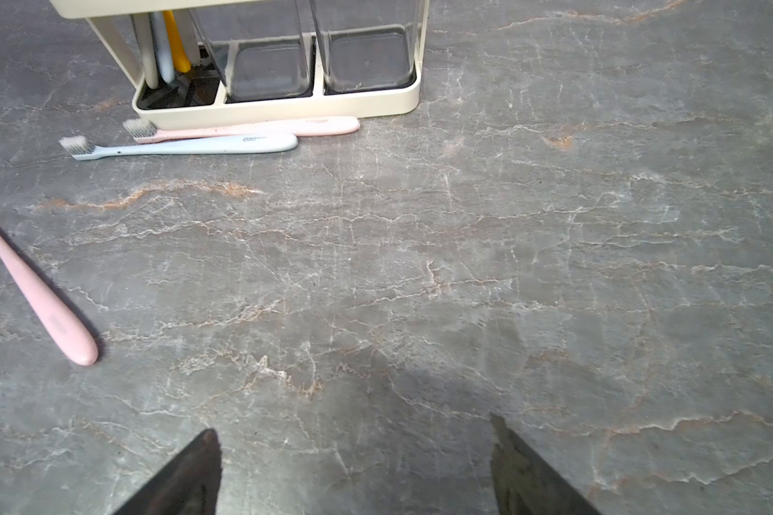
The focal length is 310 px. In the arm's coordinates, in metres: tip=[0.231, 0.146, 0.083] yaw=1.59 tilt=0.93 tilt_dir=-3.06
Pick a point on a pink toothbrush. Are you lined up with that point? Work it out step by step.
Pink toothbrush: pixel (31, 286)
Where the gripper would land if it went straight down: (367, 447)
Gap right in the image: about -0.217 m
Gap up in the image: about 0.086 m
Image right, in the arm's axes = (cos(yaw), sin(yaw)) = (cos(1.59), sin(1.59)) = (-0.019, 1.000)
Image up, in the arm's axes = (-sin(yaw), cos(yaw)) = (-1.000, -0.019)
Move = gap right * image right + gap up * image up = -0.217 * (-0.019, 1.000) + 0.086 * (-1.000, -0.019) = (-0.082, -0.219) m
Goal = tip + move = (0.231, 0.146) + (-0.082, -0.219) = (0.149, -0.073) m
Distance to move = sqrt((-0.082)^2 + (-0.219)^2) = 0.234 m
Lined up (within 0.02 m)? 0.234 >= 0.02, so no
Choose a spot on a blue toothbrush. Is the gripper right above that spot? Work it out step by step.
Blue toothbrush: pixel (184, 145)
Where the gripper would land if it went straight down: (367, 447)
Gap right in the image: about -0.139 m
Gap up in the image: about 0.195 m
Image right, in the arm's axes = (cos(yaw), sin(yaw)) = (cos(1.59), sin(1.59)) = (-0.019, 1.000)
Image up, in the arm's axes = (-sin(yaw), cos(yaw)) = (-1.000, -0.019)
Move = gap right * image right + gap up * image up = -0.139 * (-0.019, 1.000) + 0.195 * (-1.000, -0.019) = (-0.192, -0.143) m
Goal = tip + move = (0.231, 0.146) + (-0.192, -0.143) = (0.039, 0.003) m
Distance to move = sqrt((-0.192)^2 + (-0.143)^2) = 0.239 m
Lined up (within 0.02 m)? 0.239 >= 0.02, so no
